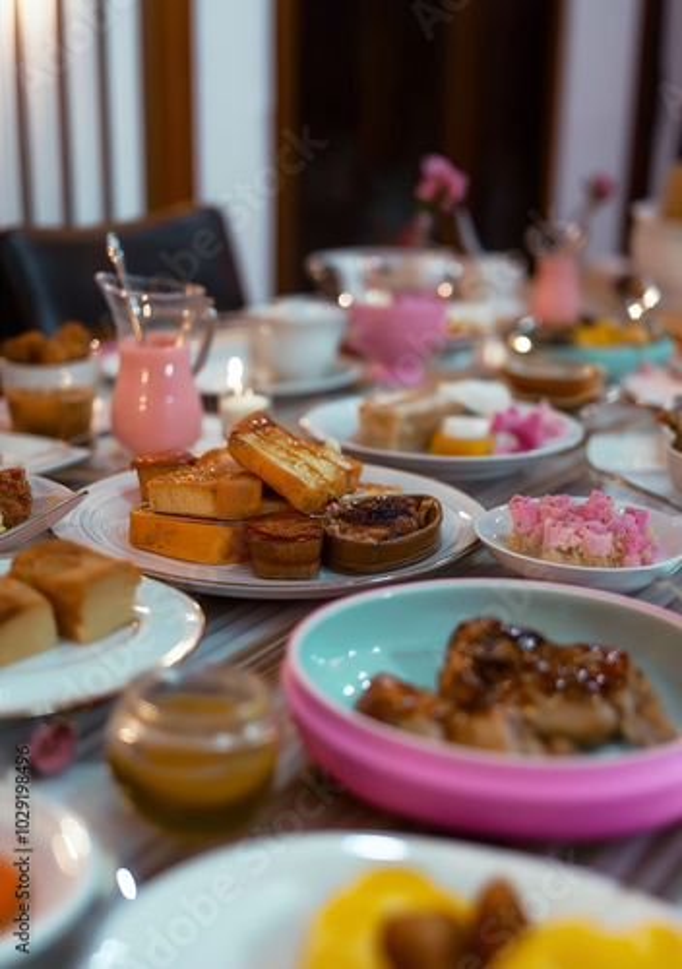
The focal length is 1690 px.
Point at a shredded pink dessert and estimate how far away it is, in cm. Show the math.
Position in the image: (582, 531)
Edge pixels: (512, 520), (653, 543)
Size in the image = sqrt((653 - 512)^2 + (543 - 520)^2) = 143 px
Real size ≈ 8.6 cm
Depth = focal length * real size / size in the image = 1690 * 8.6 / 143 = 101.6 cm
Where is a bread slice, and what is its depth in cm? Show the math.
Position in the image: (291, 464)
Edge pixels: (231, 431), (347, 491)
Size in the image = sqrt((347 - 231)^2 + (491 - 431)^2) = 131 px
Real size ≈ 8.1 cm
Depth = focal length * real size / size in the image = 1690 * 8.1 / 131 = 104.5 cm
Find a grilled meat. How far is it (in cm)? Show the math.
Position in the image: (526, 696)
Edge pixels: (371, 688), (657, 700)
Size in the image = sqrt((657 - 371)^2 + (700 - 688)^2) = 286 px
Real size ≈ 14.1 cm
Depth = focal length * real size / size in the image = 1690 * 14.1 / 286 = 83.3 cm
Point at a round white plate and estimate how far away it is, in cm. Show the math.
Position in the image: (241, 578)
Edge pixels: (55, 531), (473, 543)
Size in the image = sqrt((473 - 55)^2 + (543 - 531)^2) = 418 px
Real size ≈ 26.0 cm
Depth = focal length * real size / size in the image = 1690 * 26.0 / 418 = 105.1 cm
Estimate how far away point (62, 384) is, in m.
1.27
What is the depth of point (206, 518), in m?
1.02
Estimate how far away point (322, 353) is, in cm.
148.1
